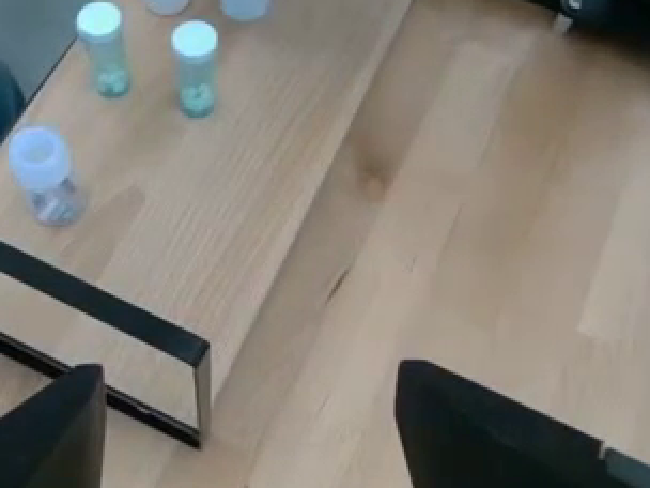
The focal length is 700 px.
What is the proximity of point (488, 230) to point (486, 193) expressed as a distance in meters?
0.028

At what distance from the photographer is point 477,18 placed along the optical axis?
570 mm

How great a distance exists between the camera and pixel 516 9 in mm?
578

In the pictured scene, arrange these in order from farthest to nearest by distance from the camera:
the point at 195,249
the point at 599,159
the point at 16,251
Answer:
the point at 599,159, the point at 195,249, the point at 16,251

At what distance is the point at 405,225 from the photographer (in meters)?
0.482

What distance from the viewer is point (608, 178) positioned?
1.699 feet

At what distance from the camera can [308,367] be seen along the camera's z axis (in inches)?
16.86

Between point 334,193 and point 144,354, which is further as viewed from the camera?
point 334,193

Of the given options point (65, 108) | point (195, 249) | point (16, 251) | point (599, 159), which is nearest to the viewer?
point (16, 251)

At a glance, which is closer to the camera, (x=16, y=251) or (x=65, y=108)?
(x=16, y=251)

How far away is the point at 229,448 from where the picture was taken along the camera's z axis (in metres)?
0.399

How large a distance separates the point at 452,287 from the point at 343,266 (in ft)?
0.233

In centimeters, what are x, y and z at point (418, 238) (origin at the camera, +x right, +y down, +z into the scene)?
(6.0, -0.3, 47.9)

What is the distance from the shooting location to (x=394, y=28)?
1.632 feet

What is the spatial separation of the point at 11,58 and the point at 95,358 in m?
1.372

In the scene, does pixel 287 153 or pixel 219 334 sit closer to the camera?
pixel 219 334

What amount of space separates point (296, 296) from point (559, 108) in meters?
0.246

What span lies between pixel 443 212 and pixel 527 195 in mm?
60

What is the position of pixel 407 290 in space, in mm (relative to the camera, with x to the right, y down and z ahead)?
(51, 30, 461)

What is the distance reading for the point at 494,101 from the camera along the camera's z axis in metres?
0.537

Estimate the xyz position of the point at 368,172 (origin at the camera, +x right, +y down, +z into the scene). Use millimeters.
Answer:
(28, -50, 497)

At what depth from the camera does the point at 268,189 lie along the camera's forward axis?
0.429 m

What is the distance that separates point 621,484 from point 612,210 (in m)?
0.467
